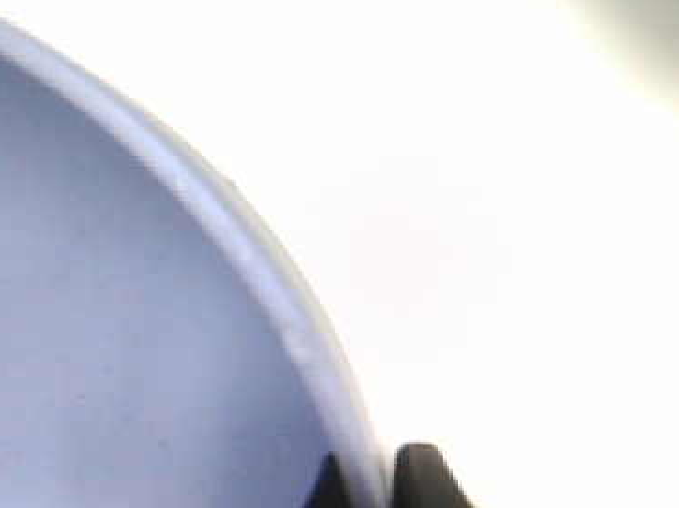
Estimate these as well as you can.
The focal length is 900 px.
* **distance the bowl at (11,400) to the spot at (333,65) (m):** 0.214
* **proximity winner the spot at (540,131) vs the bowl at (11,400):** bowl at (11,400)
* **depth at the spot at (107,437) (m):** 0.146
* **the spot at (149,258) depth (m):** 0.142
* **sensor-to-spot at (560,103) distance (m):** 0.324
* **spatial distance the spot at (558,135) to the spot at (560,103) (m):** 0.013
